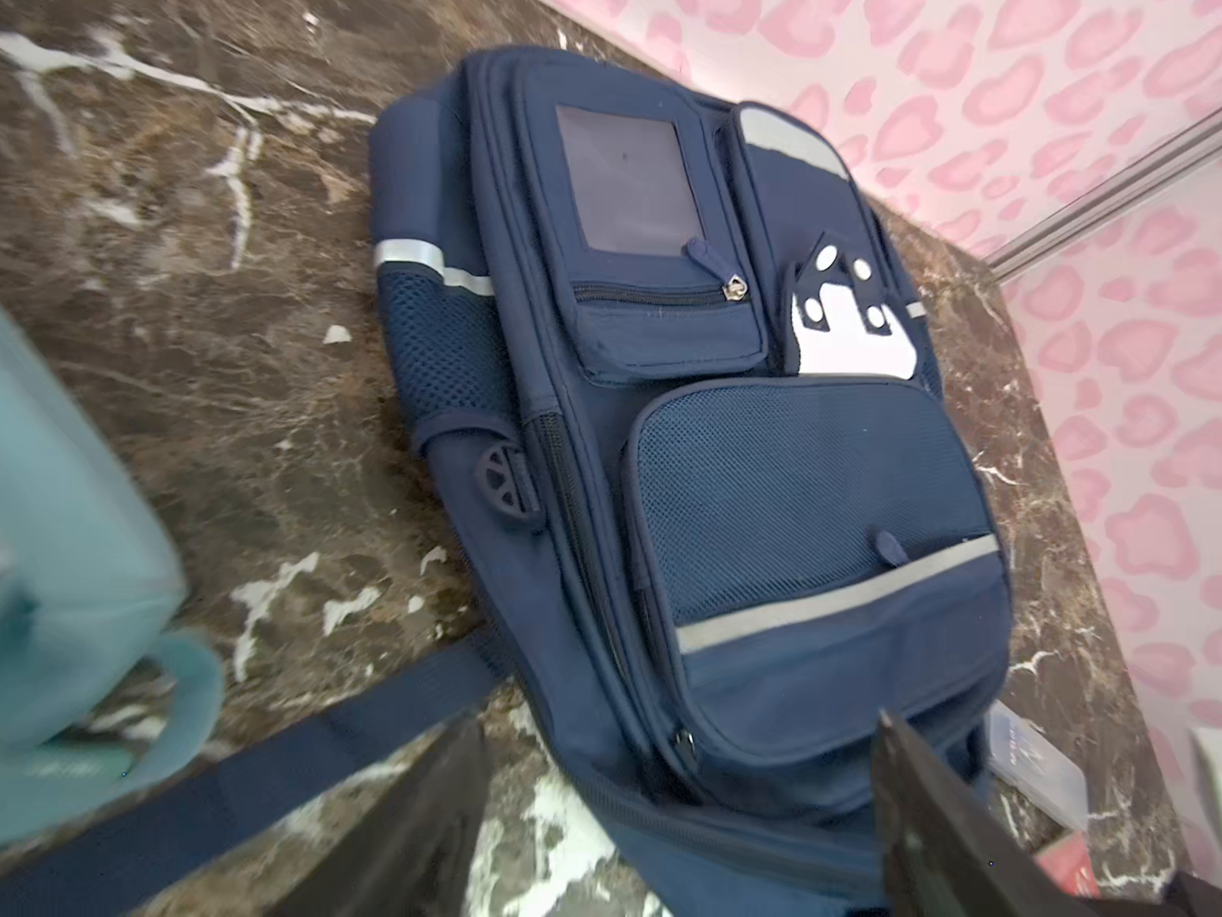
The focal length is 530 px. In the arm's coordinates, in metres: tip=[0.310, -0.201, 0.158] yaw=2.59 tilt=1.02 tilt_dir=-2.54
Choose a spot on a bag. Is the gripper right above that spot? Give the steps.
Bag: pixel (689, 447)
Where the gripper would land: (454, 722)
Error right in the image ≈ 0.071 m
Error up in the image ≈ 0.105 m
Image right, in the arm's axes = (cos(yaw), sin(yaw)) = (cos(2.59), sin(2.59)) = (-0.852, 0.524)
Image up, in the arm's axes = (-sin(yaw), cos(yaw)) = (-0.524, -0.852)
Move = error right × image right + error up × image up = 0.071 × (-0.852, 0.524) + 0.105 × (-0.524, -0.852) = (-0.116, -0.052) m
New position = tip + move = (0.310, -0.201) + (-0.116, -0.052) = (0.194, -0.253) m
Distance to move = √((-0.116)² + (-0.052)²) = 0.127 m
Lined up (within 0.02 m)? 0.127 ≥ 0.02, so no
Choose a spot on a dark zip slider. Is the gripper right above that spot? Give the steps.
Dark zip slider: pixel (700, 252)
Where the gripper would land: (454, 722)
Error right in the image ≈ 0.081 m
Error up in the image ≈ 0.215 m
Image right, in the arm's axes = (cos(yaw), sin(yaw)) = (cos(2.59), sin(2.59)) = (-0.852, 0.524)
Image up, in the arm's axes = (-sin(yaw), cos(yaw)) = (-0.524, -0.852)
Move = error right × image right + error up × image up = 0.081 × (-0.852, 0.524) + 0.215 × (-0.524, -0.852) = (-0.182, -0.141) m
New position = tip + move = (0.310, -0.201) + (-0.182, -0.141) = (0.128, -0.342) m
Distance to move = √((-0.182)² + (-0.141)²) = 0.230 m
Lined up (within 0.02 m)? 0.230 ≥ 0.02, so no
